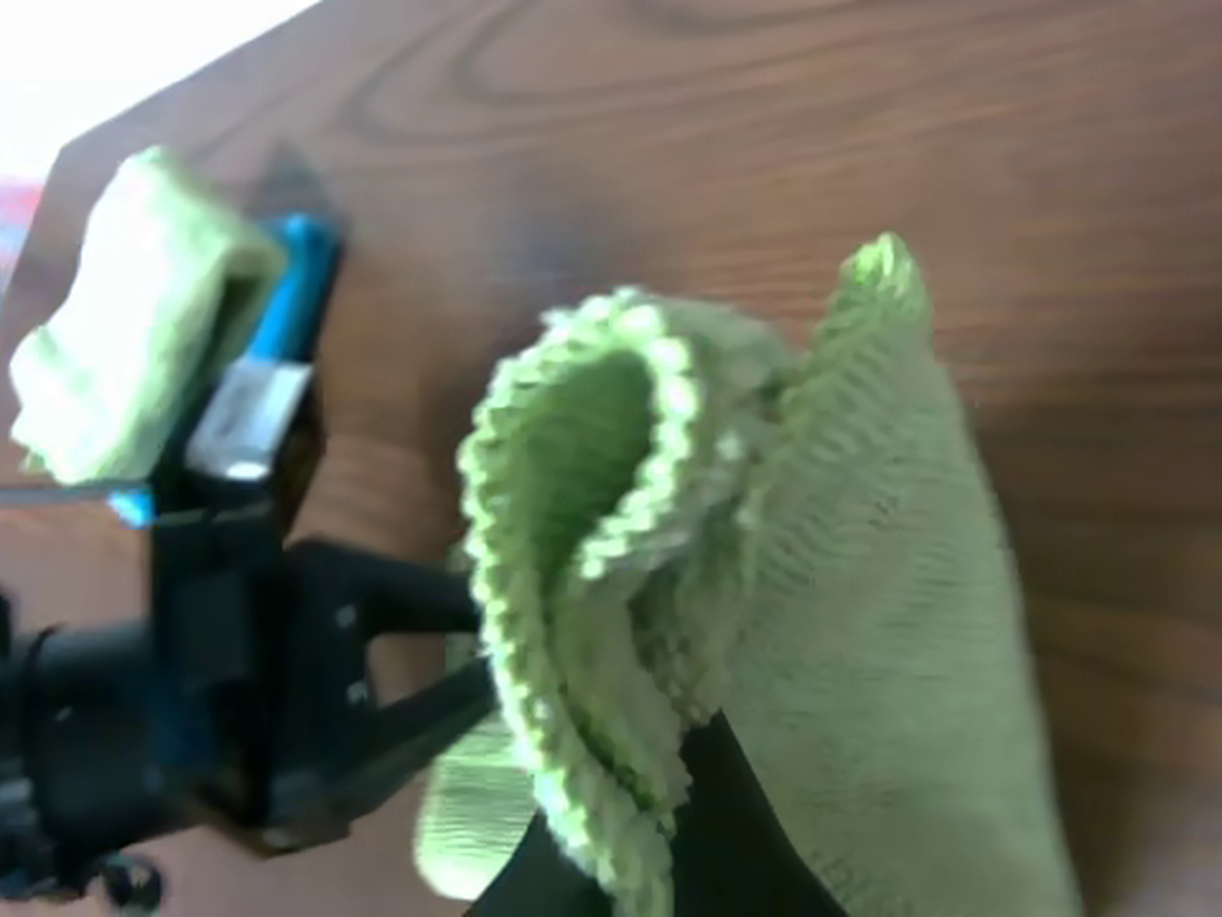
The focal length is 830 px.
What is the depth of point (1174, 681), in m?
0.166
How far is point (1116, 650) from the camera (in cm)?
17.4
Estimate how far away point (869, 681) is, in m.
0.124
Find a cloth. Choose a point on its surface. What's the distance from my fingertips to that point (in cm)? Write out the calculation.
Where the fingertips would meet: pixel (639, 758), depth ≈ 9.5 cm
Cloth: pixel (182, 266), depth ≈ 38.0 cm
Ahead = object depth − fingertip depth = 38.0 − 9.5 = 28.5 cm
Right of the fingertips ≈ -21.3 cm
Down from the fingertips ≈ -12.2 cm
Distance = √(ahead² + right² + down²) = √(28.5² + (-21.3)² + (-12.2)²) = 37.6 cm
